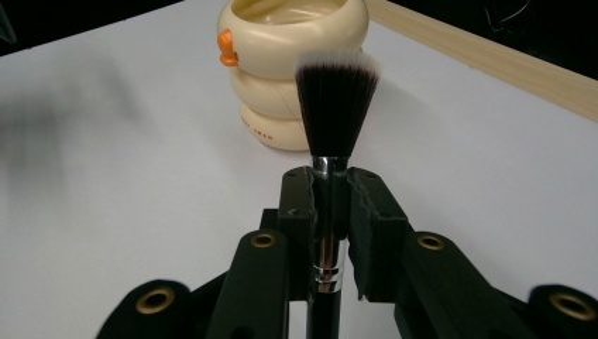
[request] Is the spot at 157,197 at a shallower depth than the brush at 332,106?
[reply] Nope
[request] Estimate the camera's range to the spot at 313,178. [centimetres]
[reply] 8.2cm.
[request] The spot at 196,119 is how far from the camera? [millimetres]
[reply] I'd say 287mm.
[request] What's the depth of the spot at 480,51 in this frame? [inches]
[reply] The depth is 13.9in.
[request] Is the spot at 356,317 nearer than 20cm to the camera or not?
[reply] Yep
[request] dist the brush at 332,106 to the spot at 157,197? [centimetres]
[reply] Around 19.5cm, point to point.
